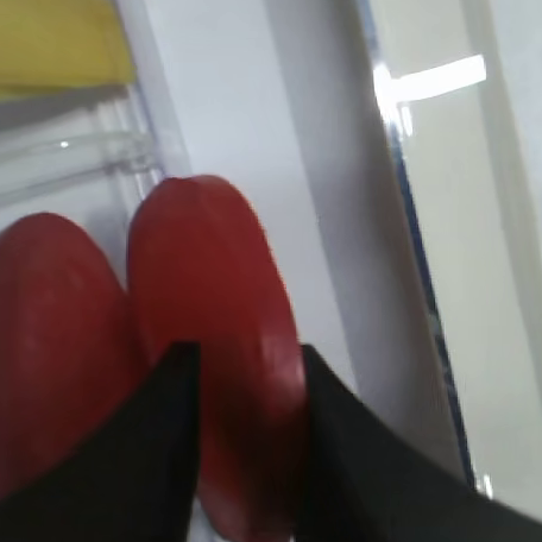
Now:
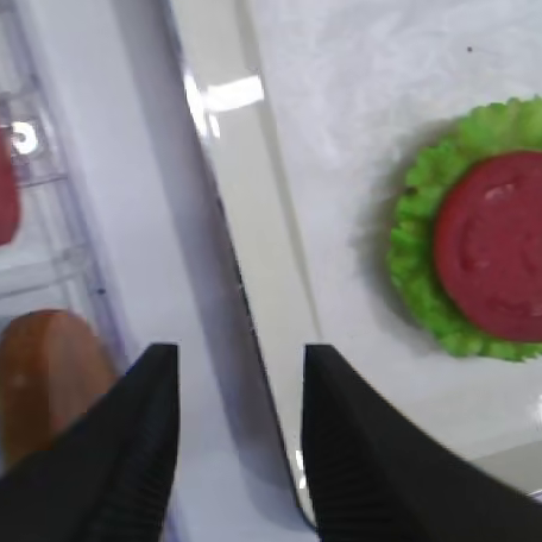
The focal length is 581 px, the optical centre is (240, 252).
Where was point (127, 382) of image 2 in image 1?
on the gripper
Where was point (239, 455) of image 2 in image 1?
out of view
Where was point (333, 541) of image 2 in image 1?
on the gripper
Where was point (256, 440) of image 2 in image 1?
out of view
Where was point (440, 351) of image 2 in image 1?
out of view
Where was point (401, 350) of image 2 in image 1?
out of view
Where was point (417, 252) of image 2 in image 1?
out of view
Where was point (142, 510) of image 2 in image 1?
on the gripper
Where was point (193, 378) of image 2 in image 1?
out of view
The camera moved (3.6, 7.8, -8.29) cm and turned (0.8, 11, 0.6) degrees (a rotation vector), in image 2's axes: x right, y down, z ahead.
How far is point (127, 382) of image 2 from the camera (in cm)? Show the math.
In image 1: it moves with the camera, so can't triangulate
Depth by eye ≈ 9.8 cm
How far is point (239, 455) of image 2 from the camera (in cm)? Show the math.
In image 1: out of view, so can't triangulate
Depth by eye ≈ 28.1 cm
